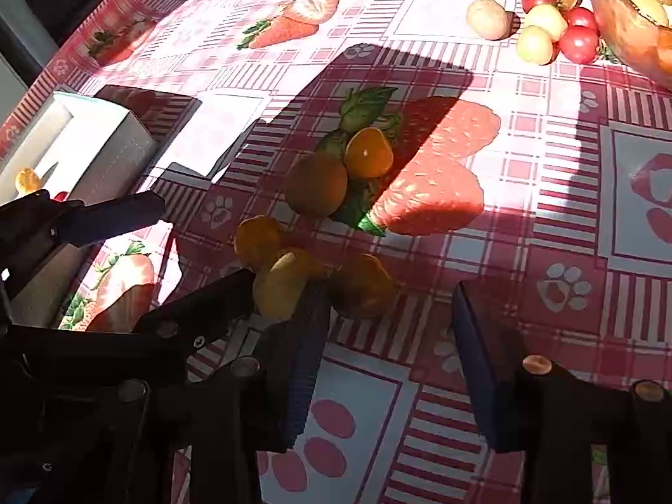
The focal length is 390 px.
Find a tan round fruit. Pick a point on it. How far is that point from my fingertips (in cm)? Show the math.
Where the fingertips would meet: pixel (391, 302), depth ~ 12.9 cm
Tan round fruit: pixel (315, 180), depth ~ 14.8 cm
Ahead = object depth - fingertip depth = 14.8 - 12.9 = 1.9 cm
Right of the fingertips ~ -2.9 cm
Down from the fingertips ~ -4.2 cm
Straight-line distance = sqrt(ahead**2 + right**2 + down**2) = sqrt(1.9**2 + (-2.9)**2 + (-4.2)**2) = 5.4 cm
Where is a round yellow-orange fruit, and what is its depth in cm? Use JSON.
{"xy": [650, 8], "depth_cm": 14.6}
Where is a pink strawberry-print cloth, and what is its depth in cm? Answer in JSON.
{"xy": [643, 229], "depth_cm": 12.5}
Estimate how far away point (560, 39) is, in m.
0.176
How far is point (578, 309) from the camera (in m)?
0.116
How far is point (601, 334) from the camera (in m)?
0.109
